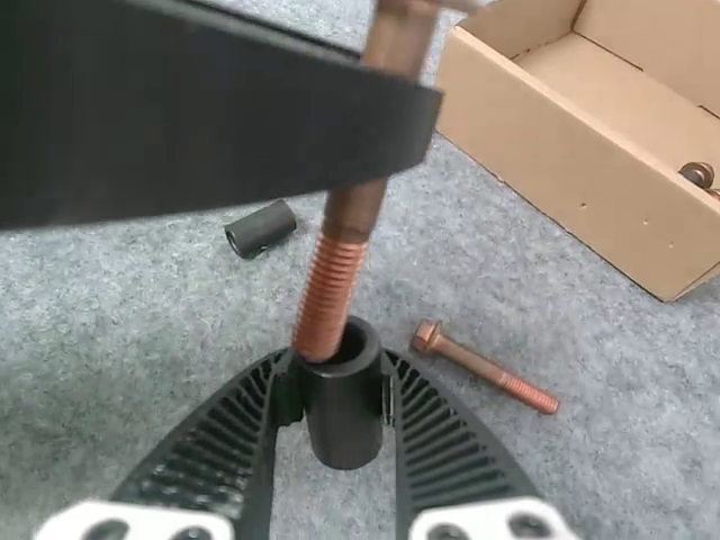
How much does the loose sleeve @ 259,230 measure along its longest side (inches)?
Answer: 1.5 inches
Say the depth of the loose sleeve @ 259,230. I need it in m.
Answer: 0.265 metres
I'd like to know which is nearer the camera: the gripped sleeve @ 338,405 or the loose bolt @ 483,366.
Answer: the gripped sleeve
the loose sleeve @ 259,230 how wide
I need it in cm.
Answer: 2.0 centimetres
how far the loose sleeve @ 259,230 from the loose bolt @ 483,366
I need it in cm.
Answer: 13.0 centimetres
